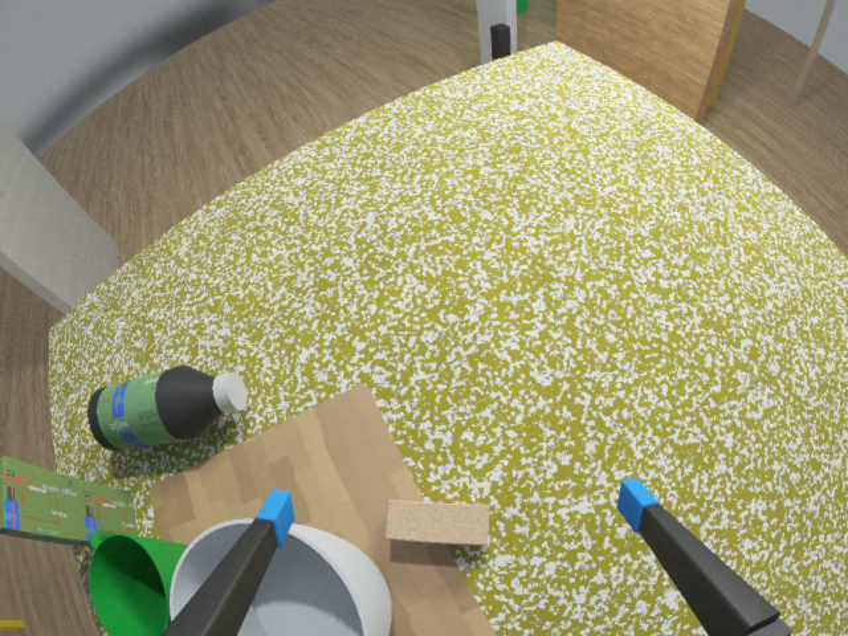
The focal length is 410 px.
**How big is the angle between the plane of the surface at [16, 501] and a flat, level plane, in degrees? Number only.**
90

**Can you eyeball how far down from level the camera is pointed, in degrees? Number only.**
61

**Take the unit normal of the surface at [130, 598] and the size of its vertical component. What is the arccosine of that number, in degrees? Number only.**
86

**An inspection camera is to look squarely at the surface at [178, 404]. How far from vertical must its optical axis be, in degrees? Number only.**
39

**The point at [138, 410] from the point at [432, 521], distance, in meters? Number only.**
0.237

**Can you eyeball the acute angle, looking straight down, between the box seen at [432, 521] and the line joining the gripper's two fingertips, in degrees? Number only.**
5

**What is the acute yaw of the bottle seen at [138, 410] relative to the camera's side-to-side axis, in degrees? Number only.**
12

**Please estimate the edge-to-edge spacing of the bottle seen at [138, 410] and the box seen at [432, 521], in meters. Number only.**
0.133

